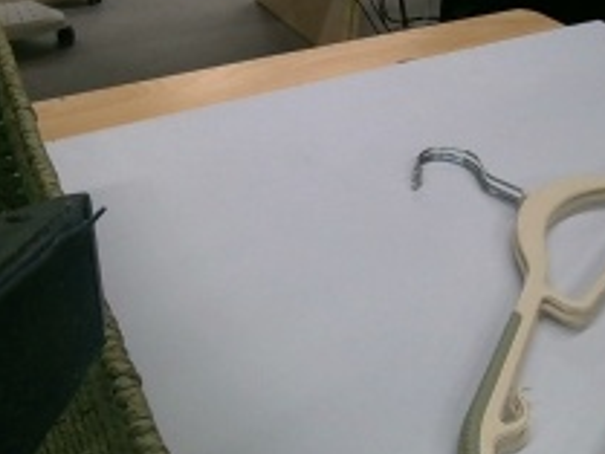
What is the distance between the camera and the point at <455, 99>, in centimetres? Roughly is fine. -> It's about 52 cm away.
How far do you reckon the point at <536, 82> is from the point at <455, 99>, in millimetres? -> It's about 94 mm.
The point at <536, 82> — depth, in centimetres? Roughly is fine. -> The depth is 56 cm.
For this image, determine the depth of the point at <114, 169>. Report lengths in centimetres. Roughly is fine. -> 42 cm, roughly.
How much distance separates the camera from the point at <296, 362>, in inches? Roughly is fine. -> Maybe 12 in.
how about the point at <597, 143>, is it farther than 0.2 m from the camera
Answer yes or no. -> yes
